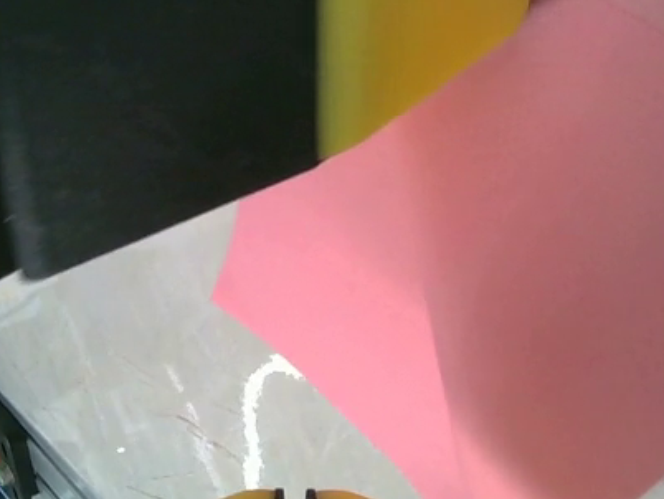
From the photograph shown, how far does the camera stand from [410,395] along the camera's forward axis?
127mm

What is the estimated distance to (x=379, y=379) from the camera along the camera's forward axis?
0.132m

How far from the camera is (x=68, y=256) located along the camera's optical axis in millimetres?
66

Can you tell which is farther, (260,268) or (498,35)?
(260,268)

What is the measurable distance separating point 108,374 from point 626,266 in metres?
0.191

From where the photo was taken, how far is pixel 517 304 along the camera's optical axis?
0.105 metres

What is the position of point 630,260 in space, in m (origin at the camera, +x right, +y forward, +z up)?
(0.040, 0.091, -0.002)

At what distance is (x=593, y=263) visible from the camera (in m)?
0.094

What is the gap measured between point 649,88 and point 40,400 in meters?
0.297

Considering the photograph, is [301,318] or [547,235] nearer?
[547,235]

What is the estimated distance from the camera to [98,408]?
249mm

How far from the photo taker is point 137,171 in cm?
6.4

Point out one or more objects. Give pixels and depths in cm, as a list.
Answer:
- sheet [557, 243]: 9.7 cm

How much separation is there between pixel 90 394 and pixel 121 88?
21.7cm

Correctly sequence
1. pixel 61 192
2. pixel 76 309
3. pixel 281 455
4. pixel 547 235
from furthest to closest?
pixel 76 309 > pixel 281 455 > pixel 547 235 > pixel 61 192

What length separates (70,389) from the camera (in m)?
0.266

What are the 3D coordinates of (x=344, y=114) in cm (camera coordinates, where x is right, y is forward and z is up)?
(0.1, 6.6, 1.3)

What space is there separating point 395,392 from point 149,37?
9.1cm
